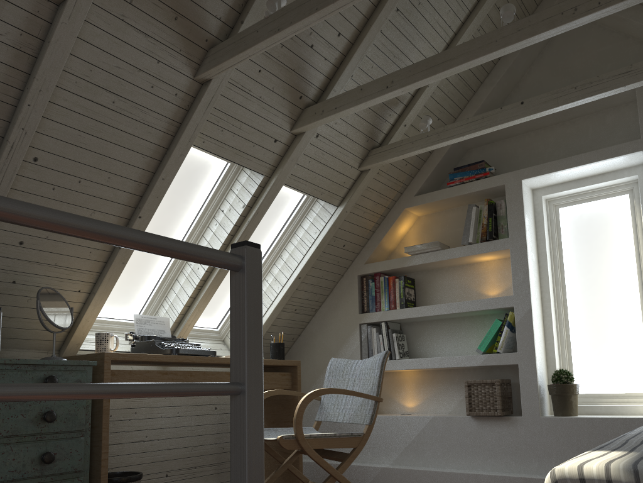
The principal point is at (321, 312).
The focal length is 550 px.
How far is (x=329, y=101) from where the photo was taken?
257cm

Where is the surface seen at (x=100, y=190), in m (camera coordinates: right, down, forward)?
(-0.92, -0.51, 2.31)

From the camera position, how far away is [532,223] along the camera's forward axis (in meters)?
3.22

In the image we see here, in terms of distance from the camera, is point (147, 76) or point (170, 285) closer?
point (147, 76)

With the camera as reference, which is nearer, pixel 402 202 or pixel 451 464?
pixel 451 464

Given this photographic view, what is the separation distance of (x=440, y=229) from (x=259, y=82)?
167cm

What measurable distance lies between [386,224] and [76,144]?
2.06m

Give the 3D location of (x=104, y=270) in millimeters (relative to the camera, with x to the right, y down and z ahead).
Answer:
(-1011, -201, 2574)

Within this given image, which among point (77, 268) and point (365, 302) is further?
point (365, 302)

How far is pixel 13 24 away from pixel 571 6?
1.87 m

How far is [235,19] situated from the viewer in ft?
7.11

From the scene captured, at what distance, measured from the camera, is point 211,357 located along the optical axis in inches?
111

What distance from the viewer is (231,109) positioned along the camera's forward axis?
7.95 feet

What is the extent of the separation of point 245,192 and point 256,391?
227cm

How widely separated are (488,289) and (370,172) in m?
1.03

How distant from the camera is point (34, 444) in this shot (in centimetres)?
206

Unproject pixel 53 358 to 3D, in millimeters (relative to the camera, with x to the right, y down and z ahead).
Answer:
(-1091, 184, 2244)

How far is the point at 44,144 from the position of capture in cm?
205

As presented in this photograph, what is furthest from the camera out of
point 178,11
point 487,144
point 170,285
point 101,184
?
point 487,144

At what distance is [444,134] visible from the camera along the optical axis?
2862mm

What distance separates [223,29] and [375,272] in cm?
189

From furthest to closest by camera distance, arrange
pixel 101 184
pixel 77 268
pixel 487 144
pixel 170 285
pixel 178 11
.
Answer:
pixel 487 144
pixel 170 285
pixel 77 268
pixel 101 184
pixel 178 11

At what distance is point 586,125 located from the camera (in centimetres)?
314
